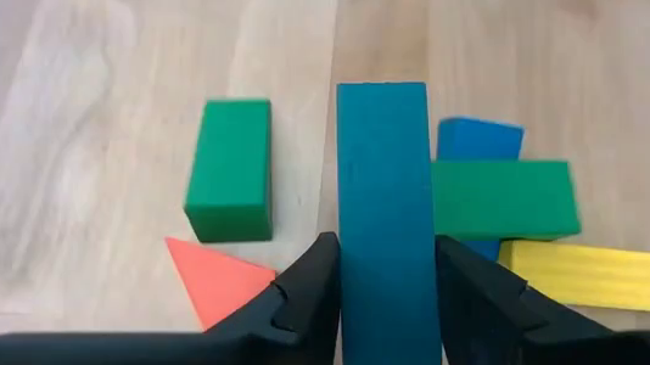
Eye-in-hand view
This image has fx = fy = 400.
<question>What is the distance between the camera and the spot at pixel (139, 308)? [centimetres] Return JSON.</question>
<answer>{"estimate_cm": 15.6}</answer>
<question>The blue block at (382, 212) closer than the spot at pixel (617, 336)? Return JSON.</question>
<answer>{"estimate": false}</answer>
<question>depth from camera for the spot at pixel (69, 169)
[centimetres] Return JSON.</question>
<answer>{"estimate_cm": 17.2}</answer>
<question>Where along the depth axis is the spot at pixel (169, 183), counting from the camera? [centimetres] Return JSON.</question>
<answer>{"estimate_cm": 17.2}</answer>
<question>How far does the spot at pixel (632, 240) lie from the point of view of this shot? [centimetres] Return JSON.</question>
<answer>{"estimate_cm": 17.2}</answer>
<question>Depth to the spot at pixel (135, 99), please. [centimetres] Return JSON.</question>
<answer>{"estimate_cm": 18.3}</answer>
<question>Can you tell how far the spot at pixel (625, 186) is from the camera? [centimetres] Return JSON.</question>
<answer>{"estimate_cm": 17.9}</answer>
